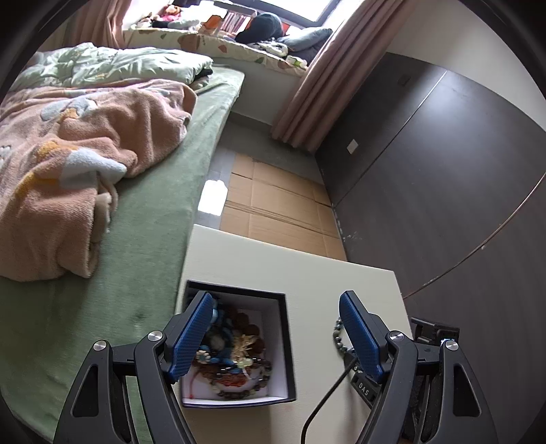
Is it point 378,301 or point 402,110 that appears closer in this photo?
point 378,301

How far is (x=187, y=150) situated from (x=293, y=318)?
0.378 meters

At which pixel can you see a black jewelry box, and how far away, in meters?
(288, 341), 0.193 meters

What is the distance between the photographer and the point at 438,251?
62.1cm

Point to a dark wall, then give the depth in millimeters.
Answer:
(443,170), 635 millimeters

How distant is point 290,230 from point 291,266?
74.6 cm

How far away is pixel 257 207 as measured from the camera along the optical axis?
105.6 centimetres

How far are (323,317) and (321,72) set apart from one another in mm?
1507

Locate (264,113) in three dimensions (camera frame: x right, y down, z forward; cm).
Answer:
(-8.0, -100.1, 149.0)

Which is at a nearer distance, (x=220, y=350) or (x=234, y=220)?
(x=220, y=350)

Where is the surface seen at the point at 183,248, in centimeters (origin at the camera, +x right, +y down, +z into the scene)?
(-12.3, 1.4, 26.4)

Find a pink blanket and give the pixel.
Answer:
(78, 154)

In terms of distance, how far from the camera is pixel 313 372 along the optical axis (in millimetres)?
234

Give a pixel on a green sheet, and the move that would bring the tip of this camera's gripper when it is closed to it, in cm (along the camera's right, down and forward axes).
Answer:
[146,239], offset (-16.8, -3.2, 10.9)

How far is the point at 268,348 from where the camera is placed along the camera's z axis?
217 millimetres

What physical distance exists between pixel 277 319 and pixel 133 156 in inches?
12.32

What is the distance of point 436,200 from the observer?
663mm

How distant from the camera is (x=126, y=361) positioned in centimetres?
5.4

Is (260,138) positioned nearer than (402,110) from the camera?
No

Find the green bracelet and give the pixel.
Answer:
[337,335]

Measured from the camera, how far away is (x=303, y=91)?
3.947 feet

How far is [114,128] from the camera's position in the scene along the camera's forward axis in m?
0.239

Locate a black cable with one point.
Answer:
(329, 392)
